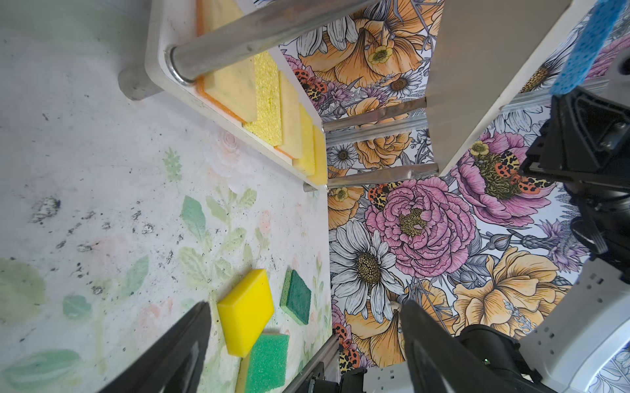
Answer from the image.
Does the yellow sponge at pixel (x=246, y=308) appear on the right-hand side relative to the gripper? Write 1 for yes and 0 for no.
0
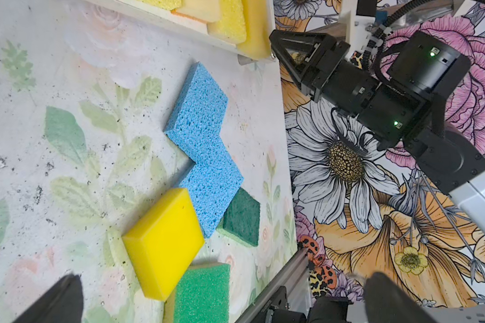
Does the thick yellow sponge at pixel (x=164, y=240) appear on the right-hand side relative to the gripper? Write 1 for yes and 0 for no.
0
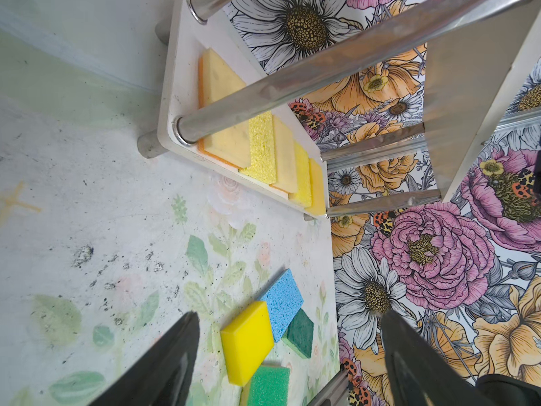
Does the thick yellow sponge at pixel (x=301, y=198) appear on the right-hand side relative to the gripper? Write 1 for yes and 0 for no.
1
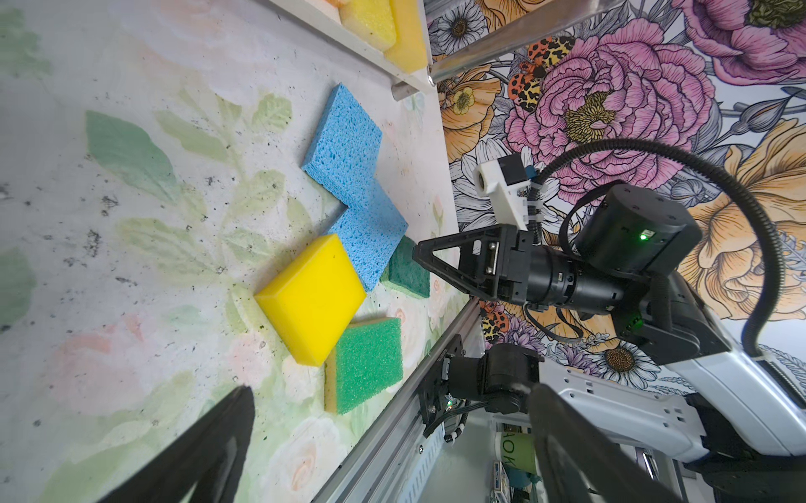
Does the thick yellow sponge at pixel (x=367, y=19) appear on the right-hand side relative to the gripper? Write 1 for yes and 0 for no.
0
